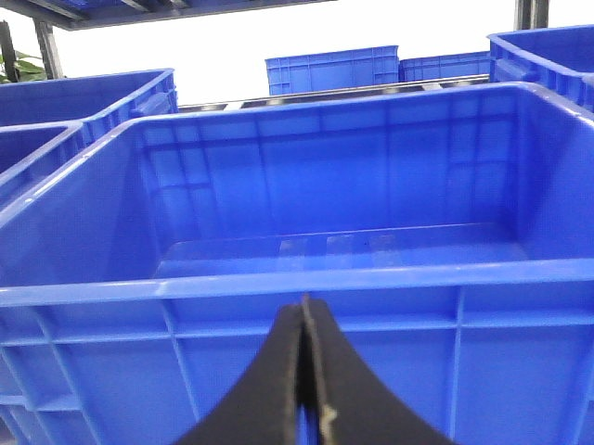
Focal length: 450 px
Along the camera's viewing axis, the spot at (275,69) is 1410 millimeters out.
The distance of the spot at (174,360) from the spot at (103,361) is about 38 millimeters.
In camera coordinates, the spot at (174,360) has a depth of 233 millimeters.
